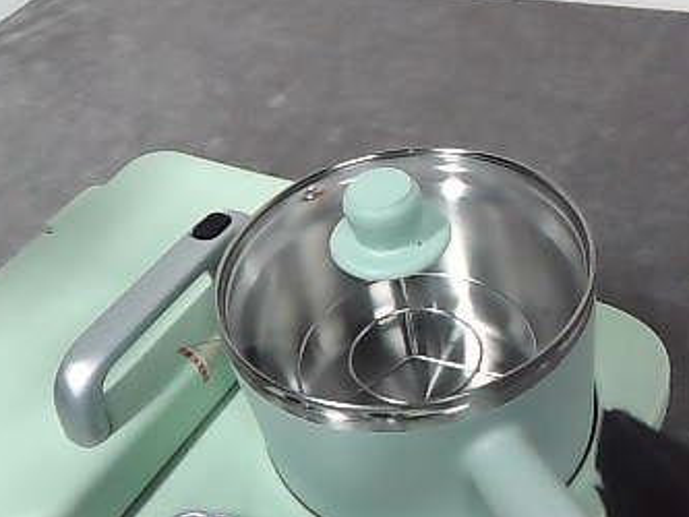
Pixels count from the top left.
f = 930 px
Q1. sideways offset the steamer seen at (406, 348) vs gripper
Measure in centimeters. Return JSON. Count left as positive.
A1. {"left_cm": -6.6}

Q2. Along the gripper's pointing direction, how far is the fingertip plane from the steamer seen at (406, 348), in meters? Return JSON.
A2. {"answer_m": 0.262}

